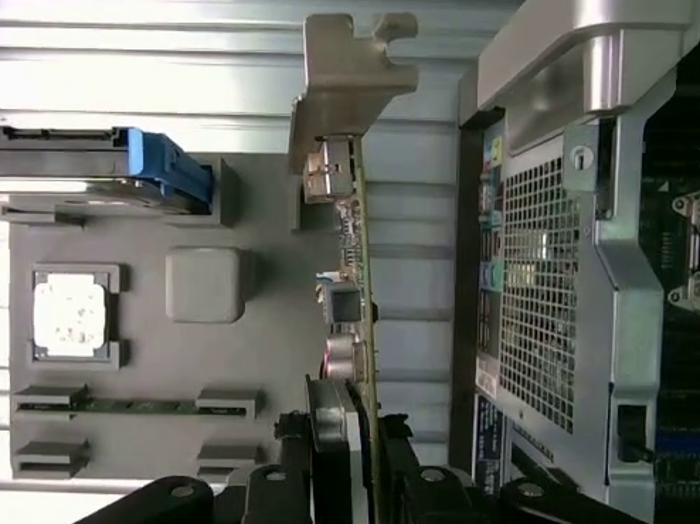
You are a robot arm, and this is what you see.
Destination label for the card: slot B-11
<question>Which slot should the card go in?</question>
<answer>Slot B-11</answer>
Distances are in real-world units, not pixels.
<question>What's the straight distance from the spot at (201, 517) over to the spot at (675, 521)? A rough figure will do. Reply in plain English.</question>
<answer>The segment joining the spot at (201, 517) and the spot at (675, 521) has a length of 36 centimetres.</answer>
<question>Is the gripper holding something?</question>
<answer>Yes, a circuit card.</answer>
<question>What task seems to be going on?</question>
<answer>A robot seems to be moving an expansion card between a parts tray and an open computer case.</answer>
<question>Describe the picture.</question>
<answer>A black gripper holds a circuit card with a metal bracket above a ribbed metal surface, between a grey tray of computer parts and an open metal computer case.</answer>
